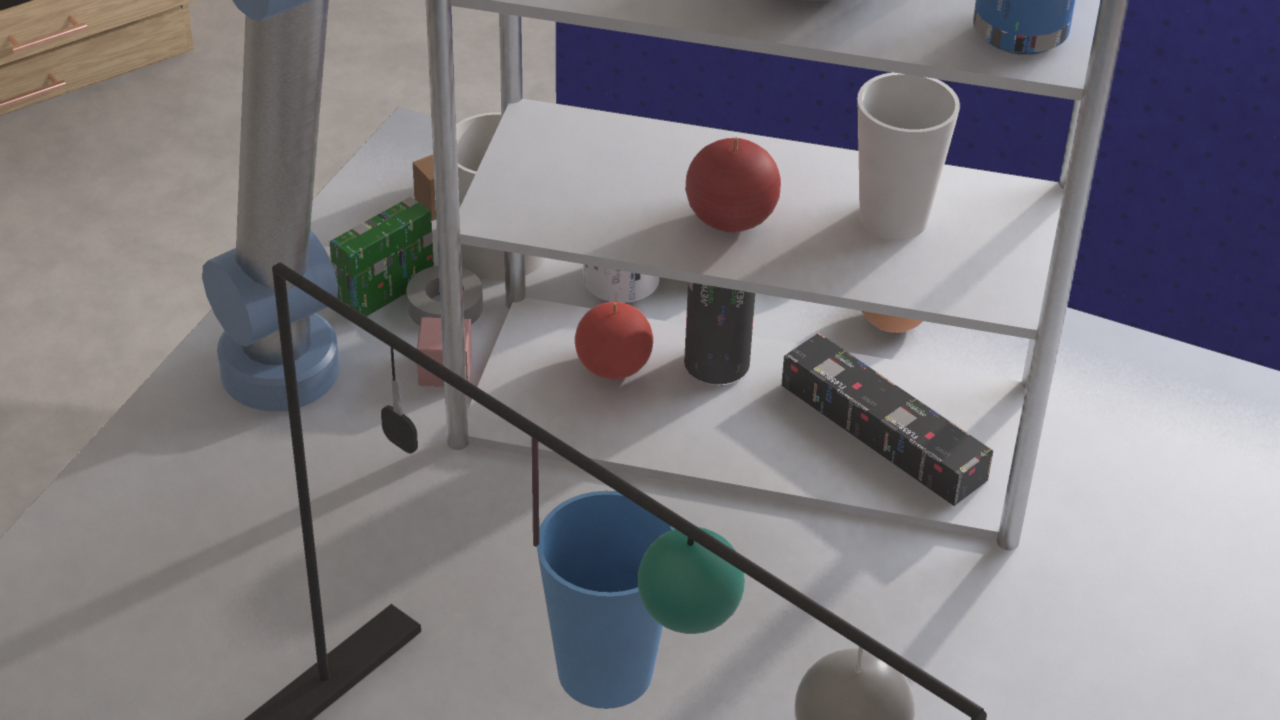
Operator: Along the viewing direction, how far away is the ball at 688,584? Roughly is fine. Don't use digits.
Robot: one hundred sixteen centimetres
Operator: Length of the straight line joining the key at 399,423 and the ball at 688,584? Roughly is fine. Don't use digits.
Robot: twenty-three centimetres
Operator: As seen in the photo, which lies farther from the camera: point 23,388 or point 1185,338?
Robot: point 23,388
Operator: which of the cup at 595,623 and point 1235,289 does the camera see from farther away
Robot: point 1235,289
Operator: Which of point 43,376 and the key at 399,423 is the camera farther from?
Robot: point 43,376
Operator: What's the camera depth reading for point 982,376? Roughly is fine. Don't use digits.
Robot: one hundred eighty centimetres
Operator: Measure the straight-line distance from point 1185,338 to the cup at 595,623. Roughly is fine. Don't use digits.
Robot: one hundred twenty centimetres
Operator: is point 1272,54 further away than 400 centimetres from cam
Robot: no
